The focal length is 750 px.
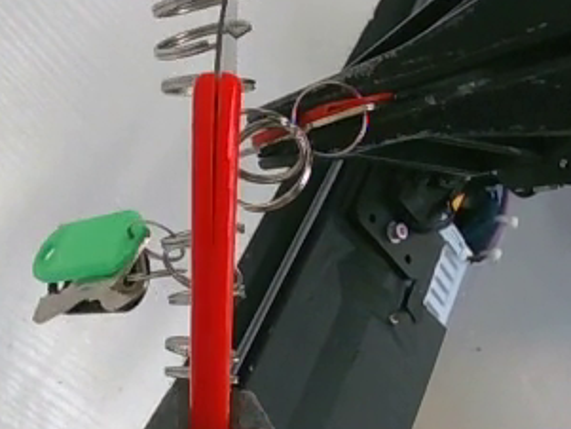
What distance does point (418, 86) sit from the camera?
0.610 feet

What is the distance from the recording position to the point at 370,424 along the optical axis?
0.438 m

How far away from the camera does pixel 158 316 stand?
356 millimetres

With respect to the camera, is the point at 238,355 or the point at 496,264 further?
the point at 496,264

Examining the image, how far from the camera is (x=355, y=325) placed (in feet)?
1.463

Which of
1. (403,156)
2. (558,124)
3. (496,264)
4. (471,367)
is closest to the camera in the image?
(558,124)

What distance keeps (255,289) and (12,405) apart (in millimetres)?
151

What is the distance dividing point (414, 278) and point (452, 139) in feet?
0.995

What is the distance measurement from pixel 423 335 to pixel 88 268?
1.169 ft

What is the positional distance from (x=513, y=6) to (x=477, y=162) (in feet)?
0.190

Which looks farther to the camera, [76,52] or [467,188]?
[467,188]

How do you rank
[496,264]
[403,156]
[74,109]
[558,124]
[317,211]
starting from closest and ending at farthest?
[558,124] → [403,156] → [74,109] → [317,211] → [496,264]

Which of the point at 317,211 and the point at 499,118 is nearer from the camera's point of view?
the point at 499,118

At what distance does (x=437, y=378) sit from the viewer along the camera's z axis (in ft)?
1.619

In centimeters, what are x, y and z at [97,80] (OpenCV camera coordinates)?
(-9.0, -6.3, 35.9)

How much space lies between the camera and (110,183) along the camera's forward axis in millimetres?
353

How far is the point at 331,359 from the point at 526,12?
0.282 metres

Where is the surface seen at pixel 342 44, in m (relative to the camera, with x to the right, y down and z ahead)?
(0.035, -0.105, 0.493)

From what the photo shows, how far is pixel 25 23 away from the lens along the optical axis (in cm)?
33.9

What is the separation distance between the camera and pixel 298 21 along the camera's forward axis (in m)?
0.467

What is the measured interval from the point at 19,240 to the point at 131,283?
0.165 meters

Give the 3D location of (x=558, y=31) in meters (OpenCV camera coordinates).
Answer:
(0.059, -0.039, 0.175)

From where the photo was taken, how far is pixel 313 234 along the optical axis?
0.441 meters
